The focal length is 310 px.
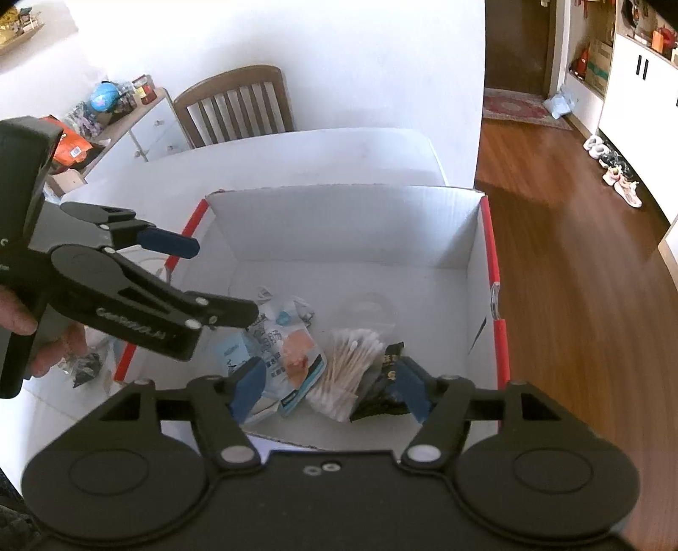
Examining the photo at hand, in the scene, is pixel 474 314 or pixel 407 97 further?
pixel 407 97

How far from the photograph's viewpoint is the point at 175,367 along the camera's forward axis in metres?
0.259

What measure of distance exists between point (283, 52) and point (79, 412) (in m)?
1.178

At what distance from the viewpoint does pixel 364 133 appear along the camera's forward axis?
506 mm

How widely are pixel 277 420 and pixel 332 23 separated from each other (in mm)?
1137

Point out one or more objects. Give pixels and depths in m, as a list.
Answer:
- box (339, 229): 0.301 m
- wooden chair (237, 106): 1.026 m
- swabs (351, 360): 0.234 m
- cluttered sideboard (131, 131): 0.879 m

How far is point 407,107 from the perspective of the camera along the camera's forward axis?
102.8 centimetres

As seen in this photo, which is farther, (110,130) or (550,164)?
(550,164)

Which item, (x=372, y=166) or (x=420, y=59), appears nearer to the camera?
(x=372, y=166)

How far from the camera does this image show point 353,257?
32.9 cm

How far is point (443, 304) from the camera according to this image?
0.949 ft

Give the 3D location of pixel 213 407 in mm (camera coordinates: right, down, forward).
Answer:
(-30, 30, 75)

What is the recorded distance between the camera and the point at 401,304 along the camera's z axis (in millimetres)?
298

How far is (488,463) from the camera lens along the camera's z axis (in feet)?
0.163

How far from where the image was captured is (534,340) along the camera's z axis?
36.39 inches

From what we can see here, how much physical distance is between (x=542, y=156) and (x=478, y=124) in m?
0.805

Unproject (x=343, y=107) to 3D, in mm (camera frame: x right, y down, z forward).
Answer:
(54, -697, 1066)

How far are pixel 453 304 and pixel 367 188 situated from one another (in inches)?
5.32
